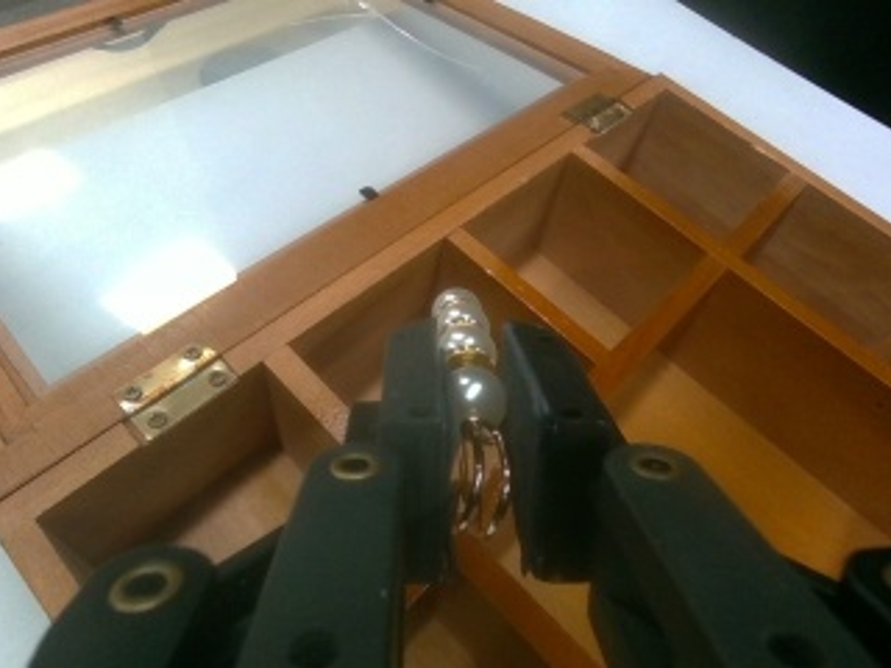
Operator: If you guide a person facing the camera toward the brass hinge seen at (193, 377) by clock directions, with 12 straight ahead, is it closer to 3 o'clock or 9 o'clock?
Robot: 3 o'clock.
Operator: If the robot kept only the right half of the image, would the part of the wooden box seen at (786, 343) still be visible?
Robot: Yes.
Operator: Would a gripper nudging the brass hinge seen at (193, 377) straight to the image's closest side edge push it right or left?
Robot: Left.
